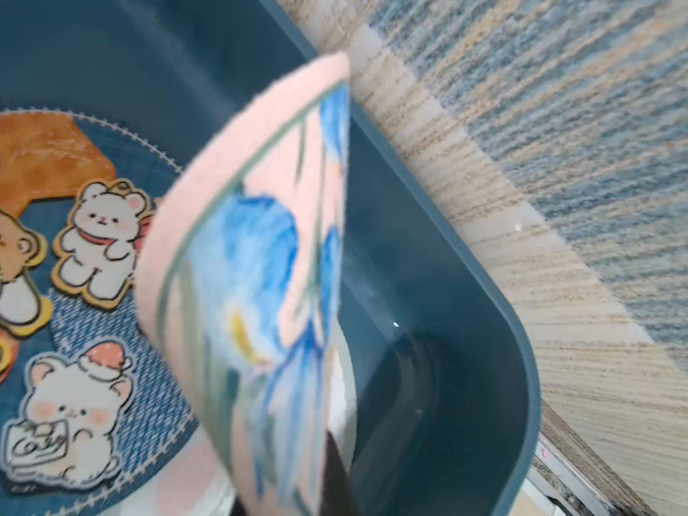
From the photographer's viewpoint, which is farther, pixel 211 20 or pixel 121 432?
pixel 211 20

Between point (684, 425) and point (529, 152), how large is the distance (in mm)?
164

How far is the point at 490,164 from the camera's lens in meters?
0.20

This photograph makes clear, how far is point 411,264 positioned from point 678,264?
0.11 m

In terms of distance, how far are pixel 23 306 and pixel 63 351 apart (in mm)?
26

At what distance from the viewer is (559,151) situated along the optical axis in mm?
178

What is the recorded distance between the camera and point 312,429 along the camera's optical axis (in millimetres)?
70

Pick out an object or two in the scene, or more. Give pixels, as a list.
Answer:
- pink coaster [255, 296]

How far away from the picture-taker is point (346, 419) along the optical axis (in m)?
0.26

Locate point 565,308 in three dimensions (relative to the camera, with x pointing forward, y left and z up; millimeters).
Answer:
(243, -108, -22)

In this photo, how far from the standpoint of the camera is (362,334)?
0.27 meters

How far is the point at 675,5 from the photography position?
0.410 feet

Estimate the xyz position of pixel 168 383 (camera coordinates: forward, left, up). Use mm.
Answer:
(212, 84, -55)

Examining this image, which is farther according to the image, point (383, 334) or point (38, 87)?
point (383, 334)

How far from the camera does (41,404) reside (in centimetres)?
18.7

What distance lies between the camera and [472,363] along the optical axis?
0.823 ft

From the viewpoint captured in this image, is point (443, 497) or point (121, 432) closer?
point (121, 432)

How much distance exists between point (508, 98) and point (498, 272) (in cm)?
10.5
